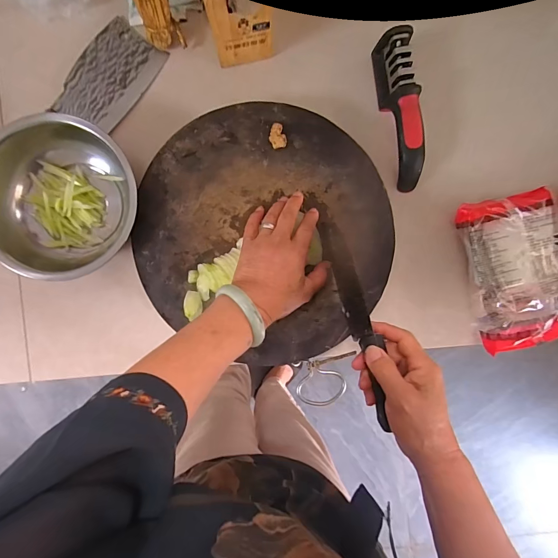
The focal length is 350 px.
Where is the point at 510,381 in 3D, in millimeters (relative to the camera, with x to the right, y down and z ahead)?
(772, 342, 1151)

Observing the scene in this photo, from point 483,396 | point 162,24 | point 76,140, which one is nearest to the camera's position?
point 162,24

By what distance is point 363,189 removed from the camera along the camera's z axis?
17.49 inches

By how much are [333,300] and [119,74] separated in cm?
42.3

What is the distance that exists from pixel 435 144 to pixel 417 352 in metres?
0.31

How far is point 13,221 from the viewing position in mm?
451

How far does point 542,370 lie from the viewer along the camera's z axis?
1153 millimetres

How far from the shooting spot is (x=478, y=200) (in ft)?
1.58

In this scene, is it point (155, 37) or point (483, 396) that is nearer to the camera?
point (155, 37)

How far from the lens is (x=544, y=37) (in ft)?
1.56

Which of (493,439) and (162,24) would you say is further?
(493,439)

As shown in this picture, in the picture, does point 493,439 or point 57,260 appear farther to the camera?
point 493,439

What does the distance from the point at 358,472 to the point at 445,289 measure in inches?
37.70

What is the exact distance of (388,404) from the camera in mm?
333

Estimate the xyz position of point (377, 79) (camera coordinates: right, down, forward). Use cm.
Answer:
(13.5, -27.5, 47.5)

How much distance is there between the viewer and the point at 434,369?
33.7 centimetres

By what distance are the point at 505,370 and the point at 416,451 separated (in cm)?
104.7

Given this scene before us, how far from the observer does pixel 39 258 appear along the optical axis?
0.47 metres

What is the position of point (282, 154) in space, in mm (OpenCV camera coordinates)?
(5, -161, 446)

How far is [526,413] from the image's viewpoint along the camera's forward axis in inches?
46.33

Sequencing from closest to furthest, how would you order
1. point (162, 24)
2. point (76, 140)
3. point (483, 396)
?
point (162, 24) → point (76, 140) → point (483, 396)

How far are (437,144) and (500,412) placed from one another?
1076 mm

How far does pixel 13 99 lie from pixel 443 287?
0.67 metres
